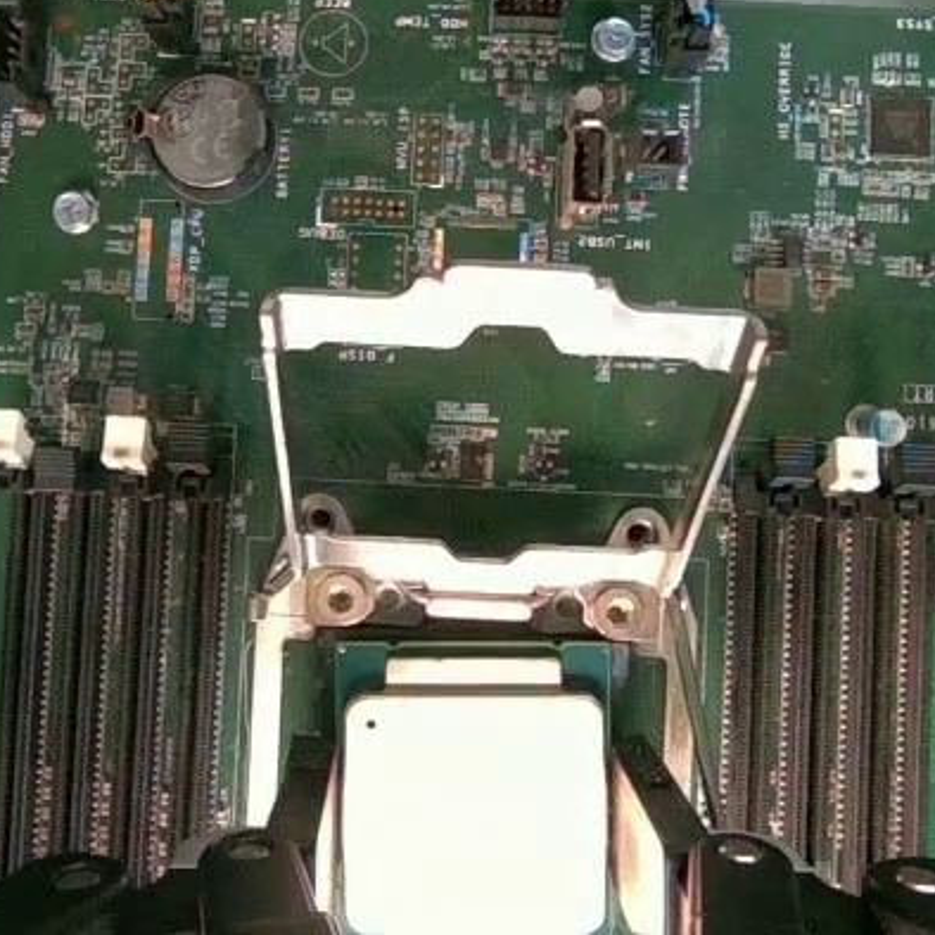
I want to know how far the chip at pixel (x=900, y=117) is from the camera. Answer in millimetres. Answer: About 166 millimetres.
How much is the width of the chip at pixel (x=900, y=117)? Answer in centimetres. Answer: Close to 1.1 centimetres.
